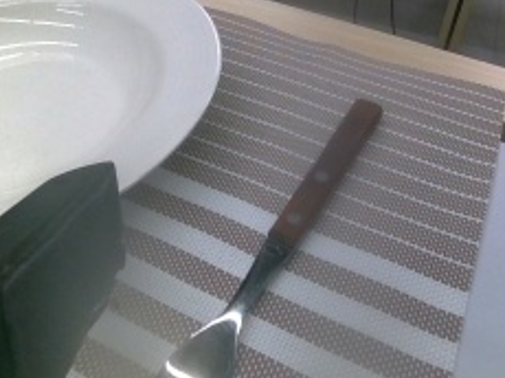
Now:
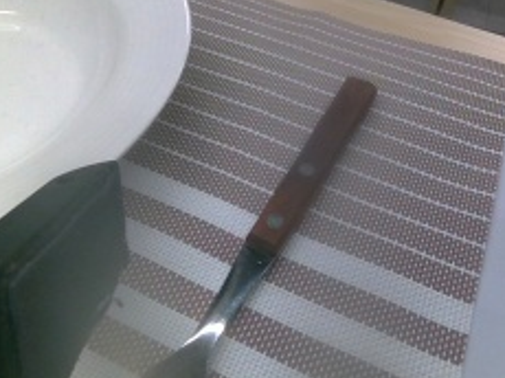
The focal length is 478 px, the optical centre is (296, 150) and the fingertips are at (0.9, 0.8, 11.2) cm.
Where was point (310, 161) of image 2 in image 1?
[324, 170]
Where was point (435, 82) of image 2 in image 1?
[435, 104]
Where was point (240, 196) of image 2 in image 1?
[262, 199]
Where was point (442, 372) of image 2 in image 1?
[440, 348]
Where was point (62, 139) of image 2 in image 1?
[108, 150]
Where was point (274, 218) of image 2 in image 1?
[292, 218]
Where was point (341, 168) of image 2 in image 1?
[351, 176]
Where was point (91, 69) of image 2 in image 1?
[133, 92]
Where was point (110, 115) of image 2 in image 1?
[154, 127]
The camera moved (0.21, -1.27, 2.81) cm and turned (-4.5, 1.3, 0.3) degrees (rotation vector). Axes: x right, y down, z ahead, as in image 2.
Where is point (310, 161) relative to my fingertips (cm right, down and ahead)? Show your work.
Same point in image 1: (324, 170)
Lens distortion: small
With the camera's turn undone = (324, 170) rotated by (4.5, -1.3, -0.3) degrees = (313, 132)
Disparity in y = 132 - 161 = -29 px
Pixels from centre = 132 - 150 = -18 px
Depth = (focal length * move down - pixels from centre * move ahead) / disparity = (478 * (-1.27) - (-18) * 2.81) / (-29) = (-607.06 - (-50.58)) / (-29) = -556.48 / (-29) = 19.2 cm
Right of the camera = (x - centre x) * depth / focal length = (310 - 296) * 19.2 / 478 = 0.6 cm
Down from the camera = (y - centre y) * depth / focal length = (161 - 150) * 19.2 / 478 = 0.4 cm
Offset = (right, down, depth) - fingertips = (0.6, 0.4, 19.2) - (0.9, 0.8, 11.2) = (-0.3, -0.4, 8.0) cm
Would closing now pinch that exact spot? no
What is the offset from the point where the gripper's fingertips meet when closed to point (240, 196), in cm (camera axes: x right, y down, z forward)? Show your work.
Same point in image 1: (262, 199)
Lens distortion: small
With the camera's turn undone = (262, 199) rotated by (4.5, -1.3, -0.3) degrees = (251, 162)
Disparity in y = 162 - 196 = -34 px
Pixels from centre = 162 - 150 = 12 px
Depth = (focal length * move down - pixels from centre * move ahead) / disparity = (478 * (-1.27) - 12 * 2.81) / (-34) = (-607.06 - 33.72) / (-34) = -640.78 / (-34) = 18.8 cm
Right of the camera = (x - centre x) * depth / focal length = (240 - 296) * 18.8 / 478 = -2.2 cm
Down from the camera = (y - centre y) * depth / focal length = (196 - 150) * 18.8 / 478 = 1.8 cm
Offset = (right, down, depth) - fingertips = (-2.2, 1.8, 18.8) - (0.9, 0.8, 11.2) = (-3.1, 1.0, 7.6) cm
Would closing now pinch that exact spot? no
